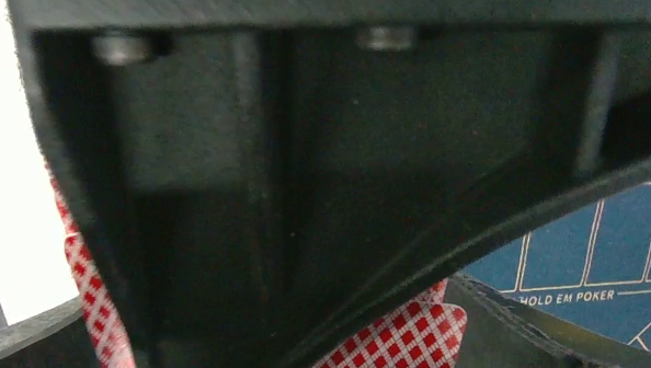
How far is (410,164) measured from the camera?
63 mm

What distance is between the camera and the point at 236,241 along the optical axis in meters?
0.07

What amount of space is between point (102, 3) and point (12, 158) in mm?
286

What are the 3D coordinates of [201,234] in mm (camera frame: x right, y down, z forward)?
(-17, 7, 64)

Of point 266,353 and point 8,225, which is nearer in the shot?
point 266,353

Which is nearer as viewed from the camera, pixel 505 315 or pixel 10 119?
pixel 505 315

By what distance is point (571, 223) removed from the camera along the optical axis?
389mm

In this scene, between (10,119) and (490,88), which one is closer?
(490,88)

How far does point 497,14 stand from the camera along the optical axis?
0.145 feet

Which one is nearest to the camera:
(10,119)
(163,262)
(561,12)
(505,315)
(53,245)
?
(561,12)

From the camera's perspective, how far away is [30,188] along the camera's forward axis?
0.28 m

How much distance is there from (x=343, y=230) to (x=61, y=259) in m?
0.29

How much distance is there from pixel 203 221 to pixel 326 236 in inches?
0.67

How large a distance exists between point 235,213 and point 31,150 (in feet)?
0.89

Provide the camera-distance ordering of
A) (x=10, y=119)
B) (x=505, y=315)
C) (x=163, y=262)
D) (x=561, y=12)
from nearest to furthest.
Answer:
(x=561, y=12) → (x=163, y=262) → (x=505, y=315) → (x=10, y=119)

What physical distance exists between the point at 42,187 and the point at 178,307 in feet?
0.86

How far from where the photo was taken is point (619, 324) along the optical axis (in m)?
0.43

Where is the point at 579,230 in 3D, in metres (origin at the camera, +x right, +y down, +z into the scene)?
(0.204, 0.038, 0.393)

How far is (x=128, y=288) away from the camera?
6.4 cm

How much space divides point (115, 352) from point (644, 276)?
1.529 feet

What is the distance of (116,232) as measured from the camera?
0.195 ft

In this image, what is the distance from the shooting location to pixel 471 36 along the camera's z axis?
5.6cm

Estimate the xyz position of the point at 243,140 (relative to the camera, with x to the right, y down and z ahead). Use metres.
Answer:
(-0.010, -0.005, 0.056)
